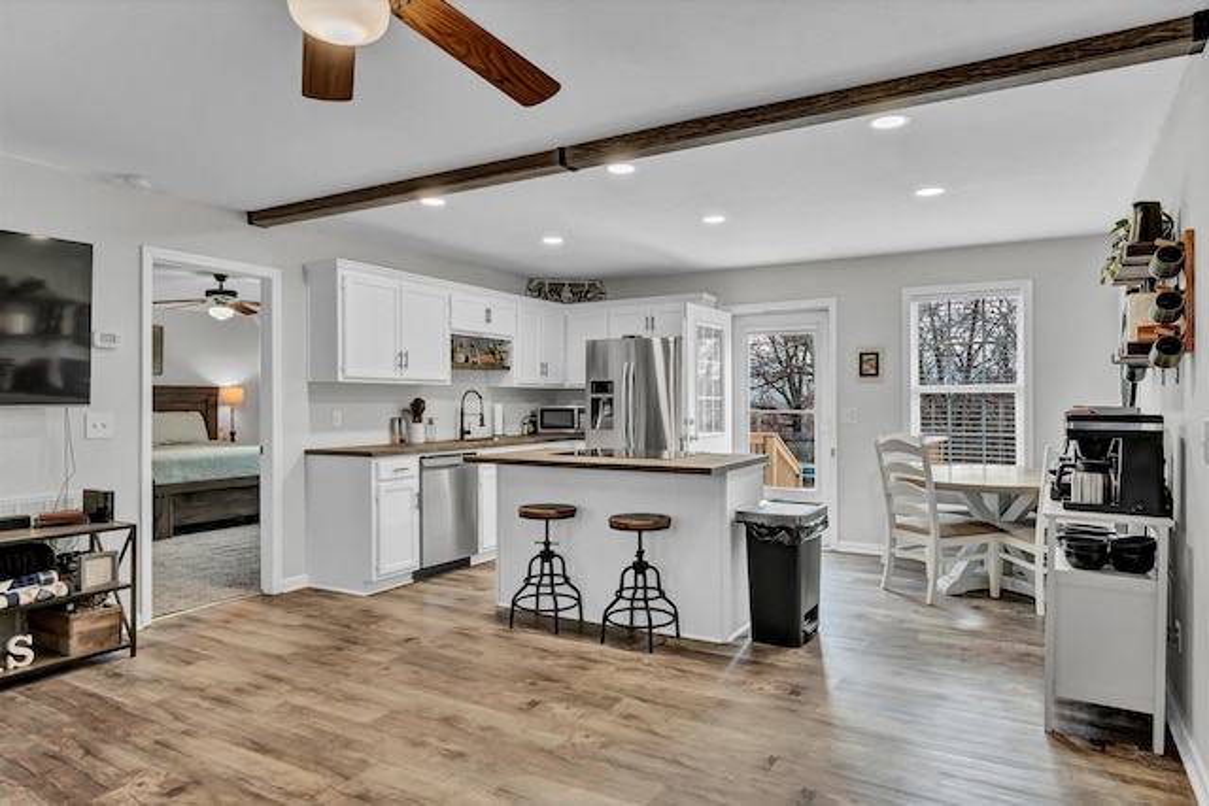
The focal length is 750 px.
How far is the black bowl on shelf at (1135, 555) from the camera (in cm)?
274.4
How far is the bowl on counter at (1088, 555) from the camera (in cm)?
281.4
